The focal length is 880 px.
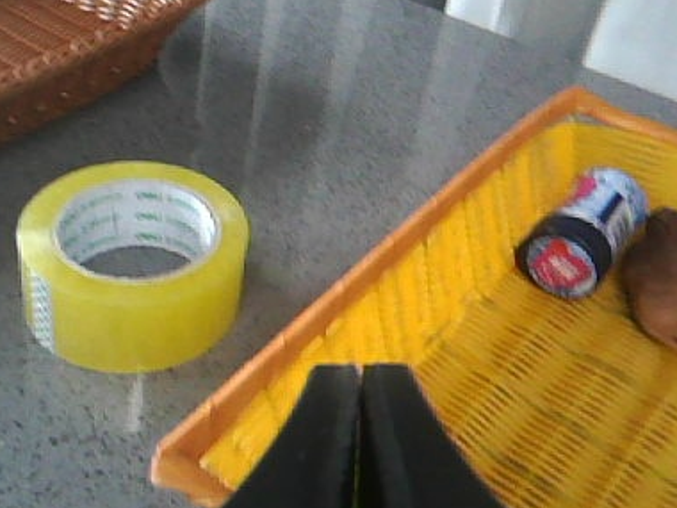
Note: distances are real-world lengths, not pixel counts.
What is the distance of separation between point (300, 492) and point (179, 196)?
41.0cm

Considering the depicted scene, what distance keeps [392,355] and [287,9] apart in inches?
16.15

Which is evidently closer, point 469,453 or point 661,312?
point 469,453

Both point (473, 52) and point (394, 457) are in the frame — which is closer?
point (394, 457)

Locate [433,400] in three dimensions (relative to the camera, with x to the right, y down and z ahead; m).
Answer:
(0.047, 0.072, 0.436)

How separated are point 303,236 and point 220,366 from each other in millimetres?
114

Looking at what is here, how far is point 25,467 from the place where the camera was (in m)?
0.394

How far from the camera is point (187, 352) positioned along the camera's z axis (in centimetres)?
44.7

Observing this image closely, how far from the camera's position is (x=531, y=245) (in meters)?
0.486

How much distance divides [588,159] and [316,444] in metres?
0.508

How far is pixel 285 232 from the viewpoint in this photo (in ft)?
1.759

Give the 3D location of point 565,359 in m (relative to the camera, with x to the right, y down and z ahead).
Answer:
(0.122, 0.056, 0.473)

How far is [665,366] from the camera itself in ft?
1.566

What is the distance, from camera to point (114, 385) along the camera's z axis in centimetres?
43.4

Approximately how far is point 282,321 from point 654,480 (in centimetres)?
20.3

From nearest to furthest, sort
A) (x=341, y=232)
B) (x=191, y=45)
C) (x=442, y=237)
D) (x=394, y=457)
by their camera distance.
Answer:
1. (x=394, y=457)
2. (x=442, y=237)
3. (x=341, y=232)
4. (x=191, y=45)

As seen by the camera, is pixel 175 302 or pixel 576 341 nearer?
pixel 175 302

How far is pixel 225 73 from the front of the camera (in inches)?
25.74

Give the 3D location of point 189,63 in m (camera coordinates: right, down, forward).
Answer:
(-0.111, -0.143, 0.655)

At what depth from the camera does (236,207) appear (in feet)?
1.547

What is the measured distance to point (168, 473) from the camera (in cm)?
30.3

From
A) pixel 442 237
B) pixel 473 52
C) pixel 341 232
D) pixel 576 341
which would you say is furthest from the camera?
pixel 473 52

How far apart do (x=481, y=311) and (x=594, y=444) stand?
0.307ft
